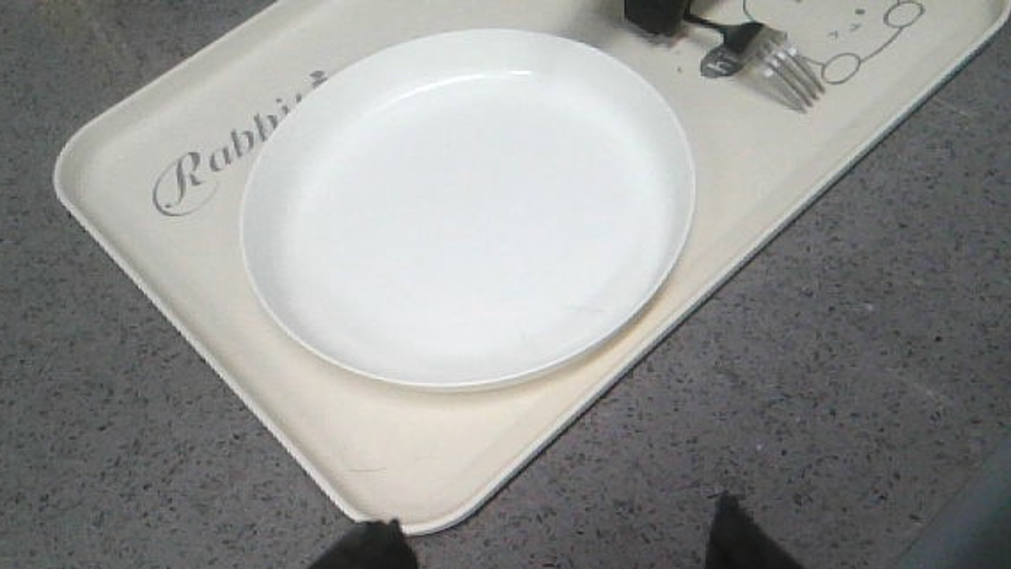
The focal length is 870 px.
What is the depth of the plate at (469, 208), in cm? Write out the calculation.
True span ~ 18.3 cm
Opposite edges: (242, 210), (692, 210)
Span in pixels = 692 - 242 = 450 px
Distance from the camera = focal length * true span / span in pixels = 870 * 18.3 / 450 = 35.4 cm
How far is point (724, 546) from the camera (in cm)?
11.3
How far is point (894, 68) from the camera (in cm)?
38.9
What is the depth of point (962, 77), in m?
0.384
